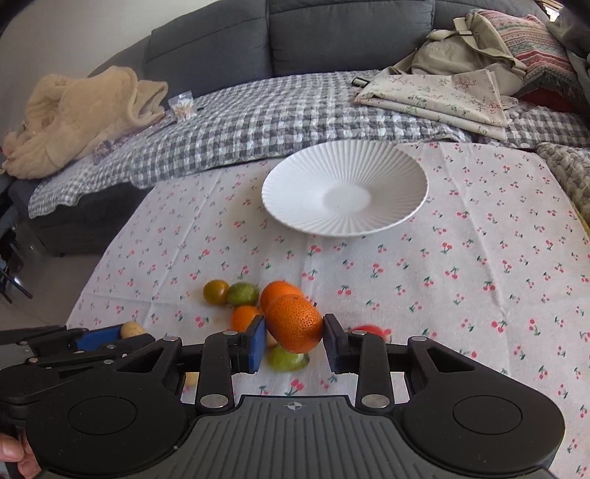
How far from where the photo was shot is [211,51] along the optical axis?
807 mm

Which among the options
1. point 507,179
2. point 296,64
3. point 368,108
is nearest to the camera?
point 507,179

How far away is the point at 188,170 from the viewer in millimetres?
543

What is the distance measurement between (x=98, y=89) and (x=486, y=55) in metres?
1.398

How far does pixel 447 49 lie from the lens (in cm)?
50.7

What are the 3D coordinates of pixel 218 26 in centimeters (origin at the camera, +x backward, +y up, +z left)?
(-75.9, 88.8, 30.1)

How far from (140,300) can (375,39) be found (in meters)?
0.938

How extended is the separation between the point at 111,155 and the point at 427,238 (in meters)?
0.933

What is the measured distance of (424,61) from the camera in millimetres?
555

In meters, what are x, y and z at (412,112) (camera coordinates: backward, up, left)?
(-0.427, 0.264, -0.214)

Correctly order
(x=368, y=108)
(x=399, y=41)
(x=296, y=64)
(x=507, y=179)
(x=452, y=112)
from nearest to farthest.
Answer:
(x=507, y=179)
(x=452, y=112)
(x=368, y=108)
(x=399, y=41)
(x=296, y=64)

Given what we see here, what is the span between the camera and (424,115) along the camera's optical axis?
419 mm

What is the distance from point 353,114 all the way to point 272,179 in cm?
23.0

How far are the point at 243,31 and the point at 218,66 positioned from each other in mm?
173

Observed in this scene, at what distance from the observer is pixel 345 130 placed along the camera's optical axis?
0.453 m

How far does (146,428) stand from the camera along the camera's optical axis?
0.043 meters

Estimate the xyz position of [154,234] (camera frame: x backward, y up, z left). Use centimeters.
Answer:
(-42.8, 3.5, 24.3)

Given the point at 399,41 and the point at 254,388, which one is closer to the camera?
the point at 254,388

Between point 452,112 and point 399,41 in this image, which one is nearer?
point 452,112

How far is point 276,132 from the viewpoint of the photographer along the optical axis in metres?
0.486

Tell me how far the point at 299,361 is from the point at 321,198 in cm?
23.1

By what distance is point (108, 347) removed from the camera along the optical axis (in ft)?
0.502
